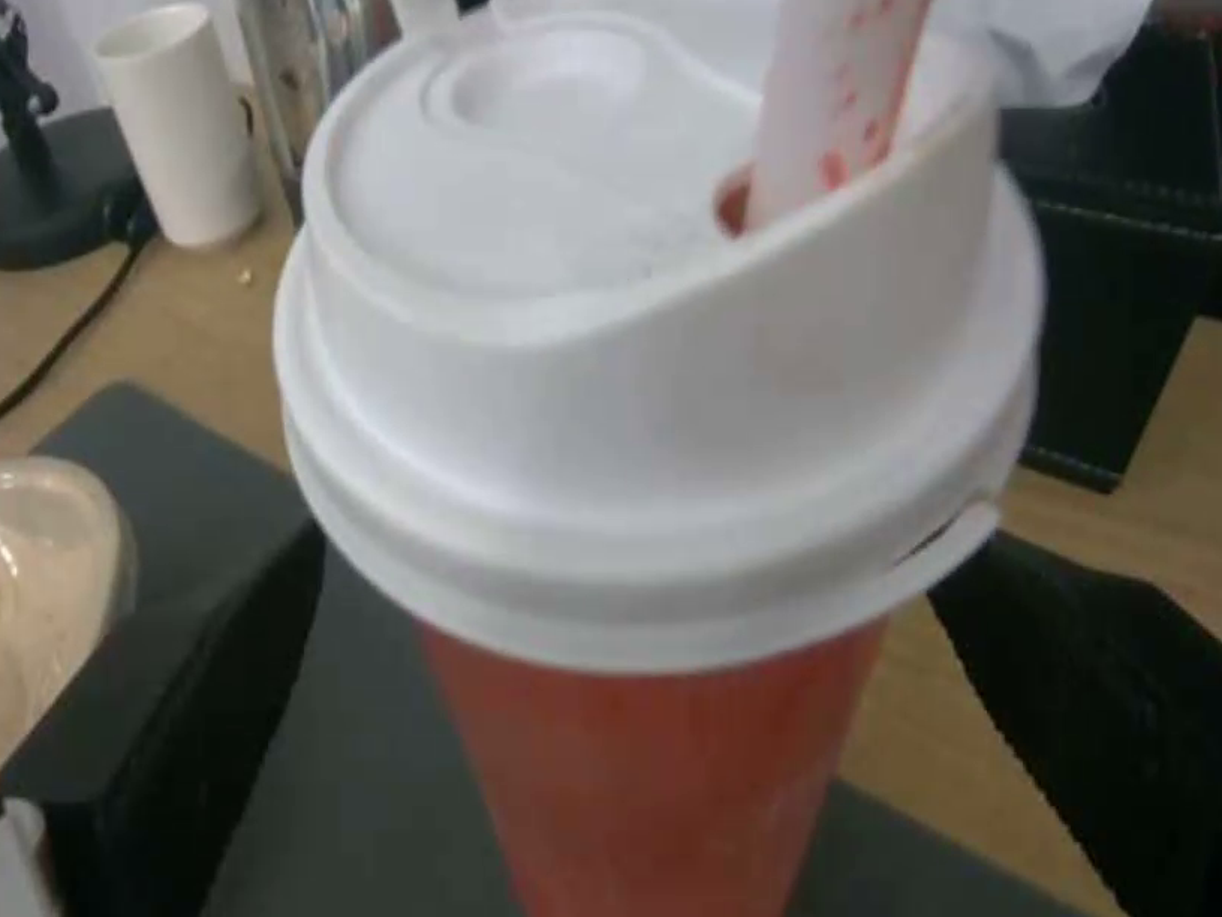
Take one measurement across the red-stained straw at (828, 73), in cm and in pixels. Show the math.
Actual size ≈ 1.0 cm
Opposite edges: (771, 62), (906, 89)
Apparent size = √((906 - 771)² + (89 - 62)²) = 138 px
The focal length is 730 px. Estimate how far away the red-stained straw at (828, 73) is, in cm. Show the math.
Depth = focal length × actual size / apparent size = 730 × 1.0 / 138 = 5.3 cm
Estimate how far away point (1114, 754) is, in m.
0.08
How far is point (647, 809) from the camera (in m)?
0.09
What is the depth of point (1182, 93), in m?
0.27
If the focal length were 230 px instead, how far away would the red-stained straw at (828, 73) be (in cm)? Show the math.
Depth = focal length × actual size / apparent size = 230 × 1.0 / 138 = 1.7 cm
